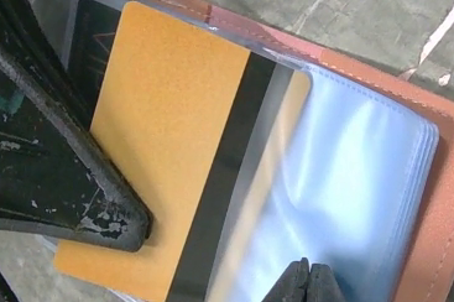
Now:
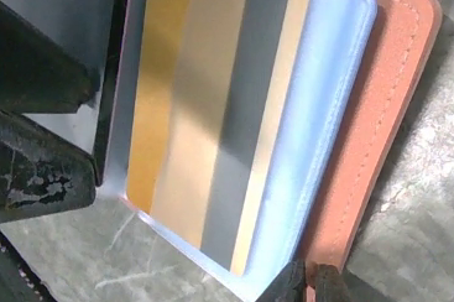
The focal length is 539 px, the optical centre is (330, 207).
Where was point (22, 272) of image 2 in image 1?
out of view
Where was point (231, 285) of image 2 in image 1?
out of view
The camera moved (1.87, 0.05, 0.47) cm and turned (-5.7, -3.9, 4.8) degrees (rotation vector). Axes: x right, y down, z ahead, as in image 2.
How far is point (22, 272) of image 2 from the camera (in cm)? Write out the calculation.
Same point in image 1: out of view, so can't triangulate
Depth ≈ 25.3 cm
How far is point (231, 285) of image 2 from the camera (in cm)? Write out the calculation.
Same point in image 1: out of view, so can't triangulate
Depth ≈ 16.3 cm
